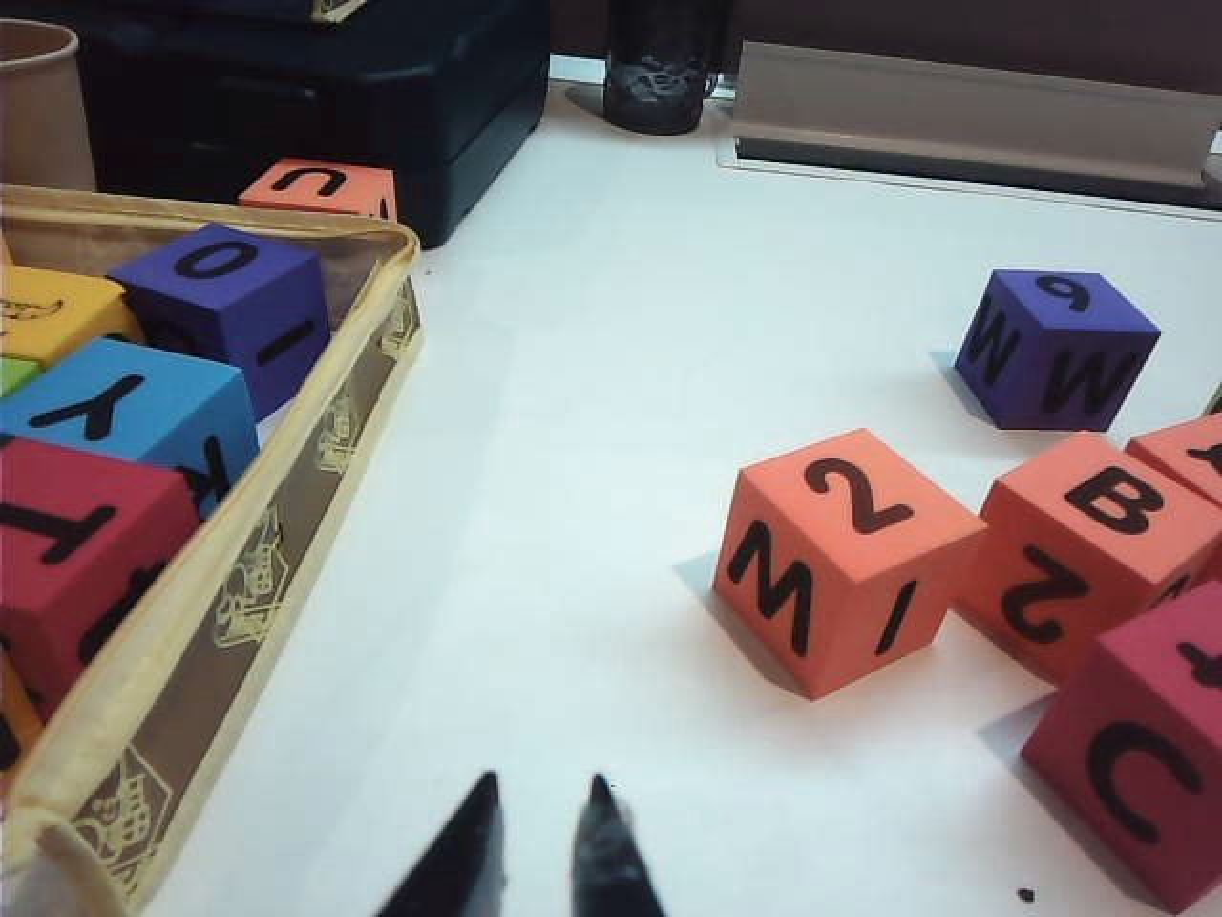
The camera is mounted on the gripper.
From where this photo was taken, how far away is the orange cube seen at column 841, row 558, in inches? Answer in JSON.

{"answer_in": 8.9}

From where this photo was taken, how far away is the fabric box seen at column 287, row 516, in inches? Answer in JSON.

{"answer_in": 10.1}

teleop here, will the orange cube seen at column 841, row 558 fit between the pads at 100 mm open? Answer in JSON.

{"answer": true}

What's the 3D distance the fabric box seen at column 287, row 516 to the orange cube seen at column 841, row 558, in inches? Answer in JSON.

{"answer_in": 6.3}

